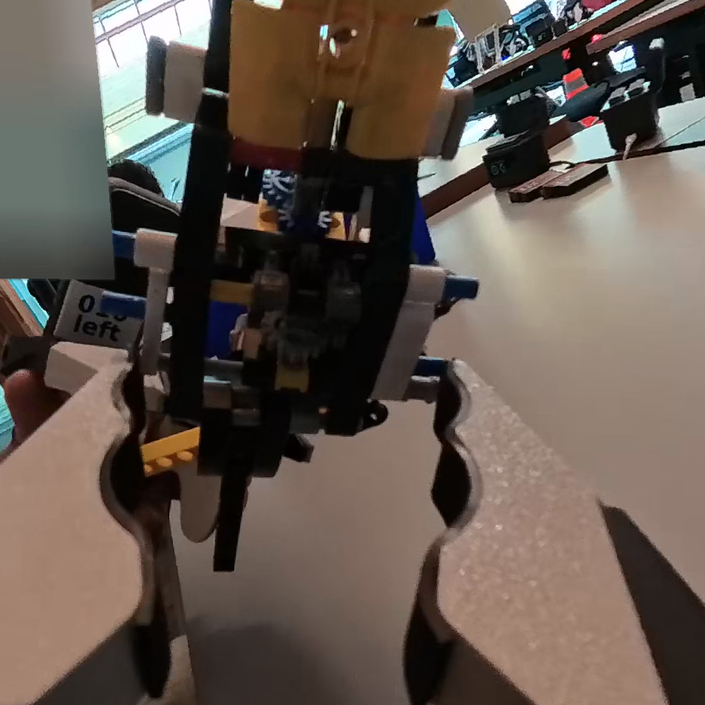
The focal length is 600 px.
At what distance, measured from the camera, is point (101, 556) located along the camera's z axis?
7.4 cm

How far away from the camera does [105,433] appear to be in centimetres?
9.8

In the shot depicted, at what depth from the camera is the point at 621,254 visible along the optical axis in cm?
46.3

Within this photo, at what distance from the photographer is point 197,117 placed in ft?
0.401

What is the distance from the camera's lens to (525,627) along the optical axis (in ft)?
0.229

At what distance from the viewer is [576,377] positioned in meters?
0.331

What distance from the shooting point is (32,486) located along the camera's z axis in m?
0.085

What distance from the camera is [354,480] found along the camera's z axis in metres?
0.328

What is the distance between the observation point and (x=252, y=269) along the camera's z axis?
0.139 m
